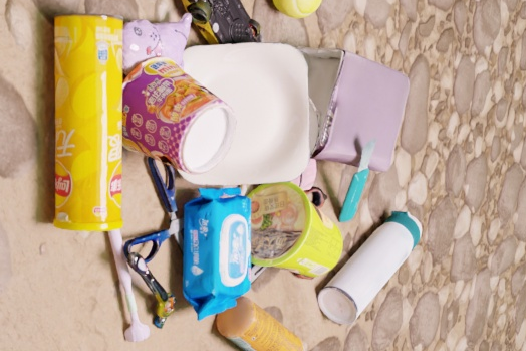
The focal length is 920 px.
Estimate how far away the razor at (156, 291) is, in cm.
104.5
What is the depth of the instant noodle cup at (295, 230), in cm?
118.7
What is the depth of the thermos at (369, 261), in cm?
140.3
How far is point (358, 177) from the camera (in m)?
1.280
